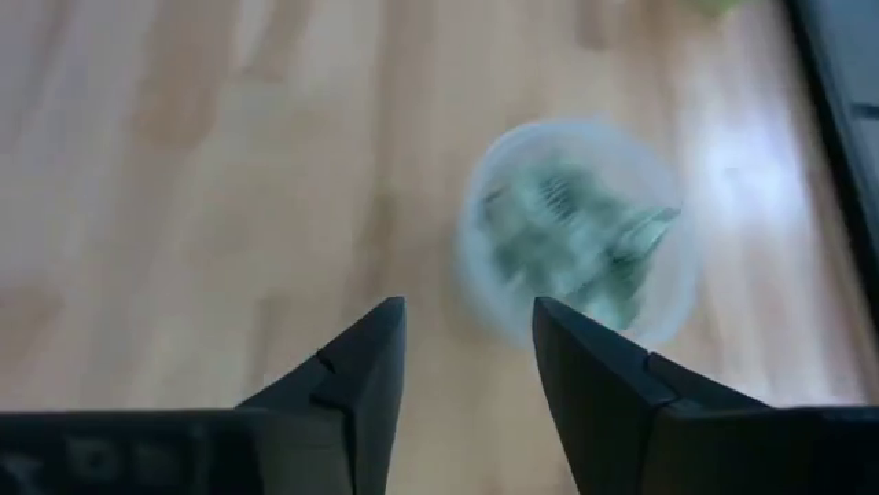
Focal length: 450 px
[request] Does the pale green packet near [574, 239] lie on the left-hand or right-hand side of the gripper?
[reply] The answer is right.
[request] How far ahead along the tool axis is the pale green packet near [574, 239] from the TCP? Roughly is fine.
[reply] Still 3 inches.
